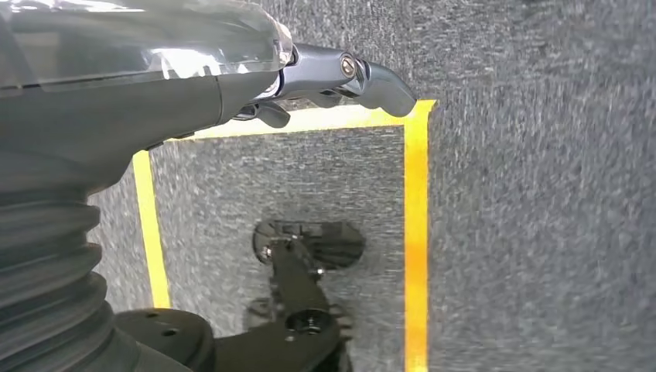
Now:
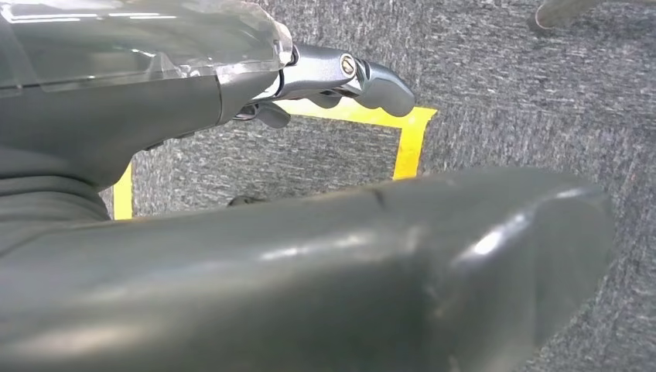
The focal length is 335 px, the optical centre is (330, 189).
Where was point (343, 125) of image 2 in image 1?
[345, 133]
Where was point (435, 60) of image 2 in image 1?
[424, 51]
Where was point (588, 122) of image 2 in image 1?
[604, 79]
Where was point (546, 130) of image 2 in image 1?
[558, 97]
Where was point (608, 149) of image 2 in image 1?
[636, 103]
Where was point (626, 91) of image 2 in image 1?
[640, 37]
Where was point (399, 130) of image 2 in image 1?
[401, 127]
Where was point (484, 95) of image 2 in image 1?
[482, 75]
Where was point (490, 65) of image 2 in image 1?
[482, 43]
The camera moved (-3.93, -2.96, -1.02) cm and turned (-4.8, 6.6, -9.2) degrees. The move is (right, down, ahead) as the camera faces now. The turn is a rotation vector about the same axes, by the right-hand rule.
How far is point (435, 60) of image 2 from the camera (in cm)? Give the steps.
In image 1: (424, 51)
Lens distortion: small
Without the rotation = (424, 51) rotated by (4.8, -6.6, 9.2) degrees = (409, 36)
Disparity in x = 409 − 435 = -26 px
Pixels from centre = 409 − 330 = 79 px
Depth = (focal length × move right − pixels from centre × move ahead) ÷ disparity = (335 × (-3.93) − 79 × (-1.02)) ÷ (-26) = (-1316.55 − (-80.58)) ÷ (-26) = -1235.97 ÷ (-26) = 47.5 cm
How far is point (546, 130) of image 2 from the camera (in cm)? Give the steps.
In image 1: (558, 97)
Lens distortion: small
Without the rotation = (558, 97) rotated by (4.8, -6.6, 9.2) degrees = (523, 107)
Disparity in x = 523 − 546 = -23 px
Pixels from centre = 523 − 330 = 193 px
Depth = (focal length × move right − pixels from centre × move ahead) ÷ disparity = (335 × (-3.93) − 193 × (-1.02)) ÷ (-23) = (-1316.55 − (-196.86)) ÷ (-23) = -1119.69 ÷ (-23) = 48.7 cm
